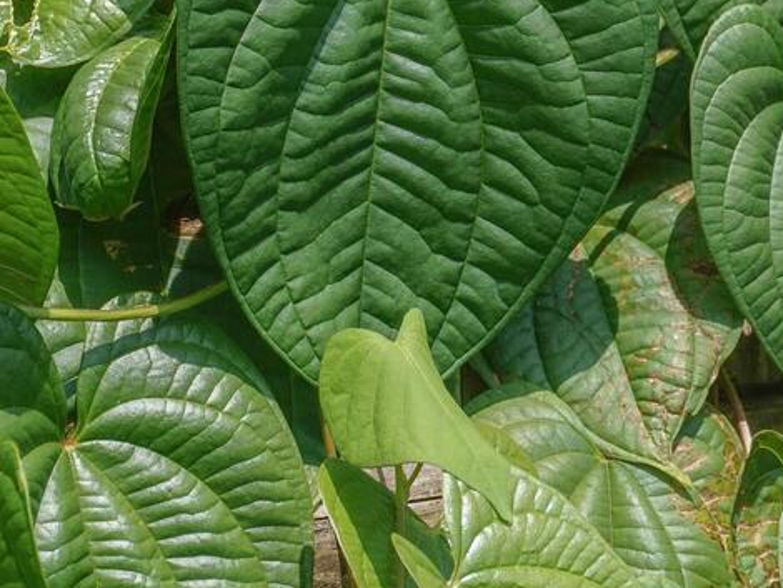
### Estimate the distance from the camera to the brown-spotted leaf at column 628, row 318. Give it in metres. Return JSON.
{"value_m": 0.992}

